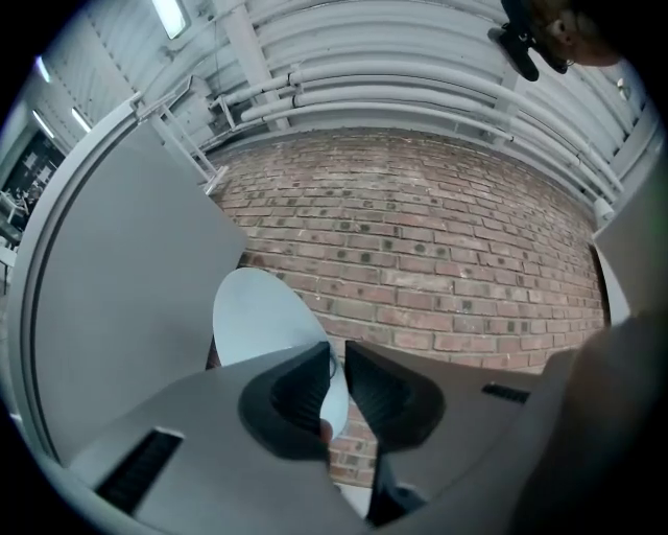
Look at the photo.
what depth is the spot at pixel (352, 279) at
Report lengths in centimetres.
49.4 cm
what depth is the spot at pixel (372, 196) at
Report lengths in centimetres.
61.4 cm
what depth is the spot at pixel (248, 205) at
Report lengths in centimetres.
71.8 cm
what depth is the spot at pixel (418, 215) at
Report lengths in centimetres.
54.9 cm
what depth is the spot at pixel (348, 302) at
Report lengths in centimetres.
46.8 cm
